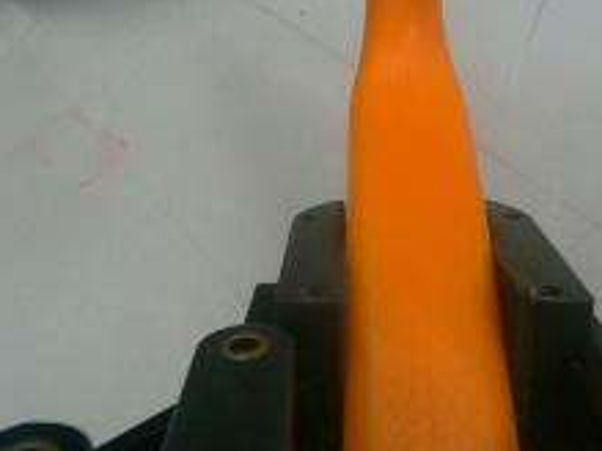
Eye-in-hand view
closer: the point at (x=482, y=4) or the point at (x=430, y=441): the point at (x=430, y=441)
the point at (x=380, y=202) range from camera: 3.7 in
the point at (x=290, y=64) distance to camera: 9.6 in
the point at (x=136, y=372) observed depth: 7.3 in
